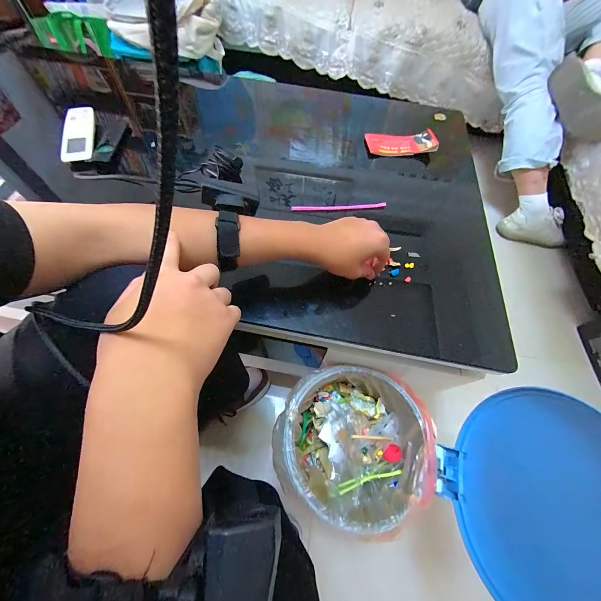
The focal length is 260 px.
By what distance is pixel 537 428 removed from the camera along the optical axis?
0.311 m

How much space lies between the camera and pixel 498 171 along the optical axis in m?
0.943

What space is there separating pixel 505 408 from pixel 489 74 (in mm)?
1324

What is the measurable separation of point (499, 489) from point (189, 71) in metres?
1.562

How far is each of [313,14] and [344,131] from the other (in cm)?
133.8

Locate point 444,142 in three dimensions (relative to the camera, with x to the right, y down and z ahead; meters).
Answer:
(1.099, -1.214, 1.983)

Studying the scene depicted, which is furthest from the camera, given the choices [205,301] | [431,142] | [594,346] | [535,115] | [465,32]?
[465,32]

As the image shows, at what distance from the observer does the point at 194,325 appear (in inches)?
7.20

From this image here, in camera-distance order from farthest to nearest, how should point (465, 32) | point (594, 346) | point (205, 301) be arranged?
point (465, 32) → point (594, 346) → point (205, 301)

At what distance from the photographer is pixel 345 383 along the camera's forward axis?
0.521 metres

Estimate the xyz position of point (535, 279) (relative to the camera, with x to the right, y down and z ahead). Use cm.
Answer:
(86.9, -7.5, 95.4)

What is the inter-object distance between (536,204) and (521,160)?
0.524ft

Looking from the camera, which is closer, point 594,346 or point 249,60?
point 594,346

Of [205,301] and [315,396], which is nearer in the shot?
[205,301]

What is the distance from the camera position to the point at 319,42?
1.023m

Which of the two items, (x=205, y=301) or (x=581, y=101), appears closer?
(x=205, y=301)

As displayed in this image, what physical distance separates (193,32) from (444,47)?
91.5cm

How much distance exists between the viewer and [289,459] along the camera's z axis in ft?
1.235

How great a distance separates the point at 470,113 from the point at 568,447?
1453 millimetres

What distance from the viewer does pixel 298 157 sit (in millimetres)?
2545

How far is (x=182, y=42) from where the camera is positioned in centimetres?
86.2

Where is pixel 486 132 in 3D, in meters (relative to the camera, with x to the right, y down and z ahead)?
(0.856, -0.770, 1.188)

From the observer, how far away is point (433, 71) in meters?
1.040
